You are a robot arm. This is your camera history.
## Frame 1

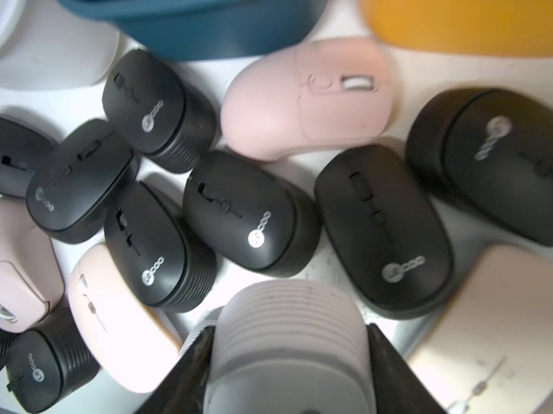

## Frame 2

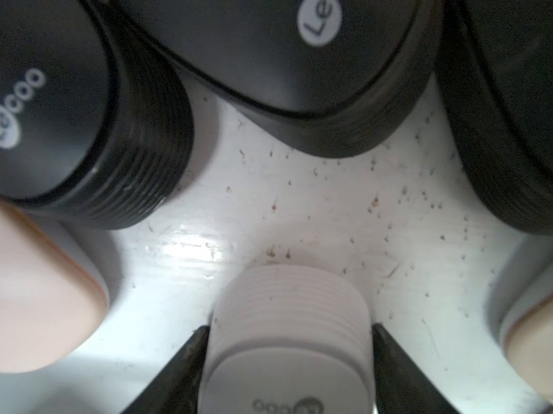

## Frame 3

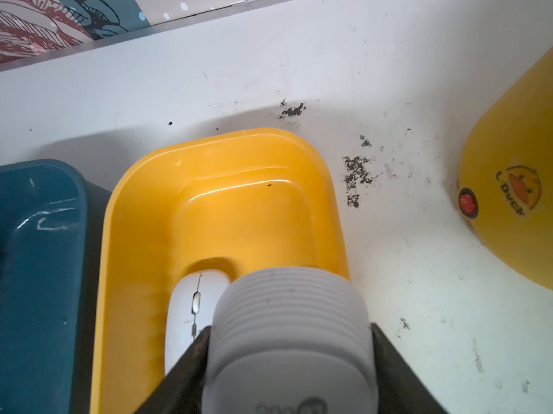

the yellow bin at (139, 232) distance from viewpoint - 19cm
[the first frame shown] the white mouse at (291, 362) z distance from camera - 7cm
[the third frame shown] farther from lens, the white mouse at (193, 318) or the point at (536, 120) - the white mouse at (193, 318)
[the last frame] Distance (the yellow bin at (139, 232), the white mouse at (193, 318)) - 8cm
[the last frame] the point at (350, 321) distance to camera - 7cm
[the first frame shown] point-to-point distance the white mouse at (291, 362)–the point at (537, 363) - 14cm
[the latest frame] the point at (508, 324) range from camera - 17cm
